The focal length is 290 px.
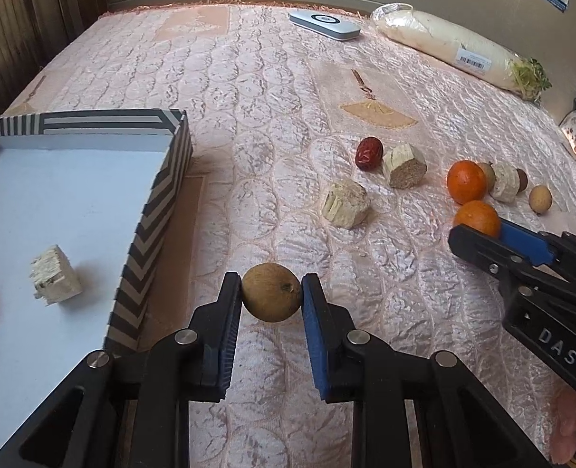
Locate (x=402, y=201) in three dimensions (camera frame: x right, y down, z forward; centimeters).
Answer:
(7.9, -2.2, 19.0)

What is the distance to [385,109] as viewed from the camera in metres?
0.248

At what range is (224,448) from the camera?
0.103m

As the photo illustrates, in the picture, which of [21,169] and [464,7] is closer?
[21,169]

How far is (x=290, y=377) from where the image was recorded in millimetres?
126

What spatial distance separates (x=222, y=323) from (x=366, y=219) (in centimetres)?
12.0

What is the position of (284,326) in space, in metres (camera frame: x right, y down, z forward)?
(-0.001, 0.045, 0.138)

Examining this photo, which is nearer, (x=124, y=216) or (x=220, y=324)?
(x=220, y=324)

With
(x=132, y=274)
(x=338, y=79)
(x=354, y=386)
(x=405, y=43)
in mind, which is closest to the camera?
(x=354, y=386)

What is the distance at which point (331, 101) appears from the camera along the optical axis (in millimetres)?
242

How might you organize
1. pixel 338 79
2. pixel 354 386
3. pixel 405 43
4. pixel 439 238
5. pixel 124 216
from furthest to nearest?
pixel 405 43, pixel 338 79, pixel 439 238, pixel 124 216, pixel 354 386

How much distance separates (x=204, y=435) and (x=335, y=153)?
0.635 ft

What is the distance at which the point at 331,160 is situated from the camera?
20.1cm

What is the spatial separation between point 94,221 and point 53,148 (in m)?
0.096

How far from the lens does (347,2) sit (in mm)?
547

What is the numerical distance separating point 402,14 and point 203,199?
39.5 cm

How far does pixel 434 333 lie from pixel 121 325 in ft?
0.510

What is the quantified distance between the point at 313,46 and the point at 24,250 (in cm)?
36.3

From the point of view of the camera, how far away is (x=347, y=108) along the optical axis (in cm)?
23.9

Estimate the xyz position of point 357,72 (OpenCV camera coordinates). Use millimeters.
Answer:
(79, -176, 281)

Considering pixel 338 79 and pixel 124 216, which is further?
pixel 338 79

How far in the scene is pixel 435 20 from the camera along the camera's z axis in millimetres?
303

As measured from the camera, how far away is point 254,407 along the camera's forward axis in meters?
0.115
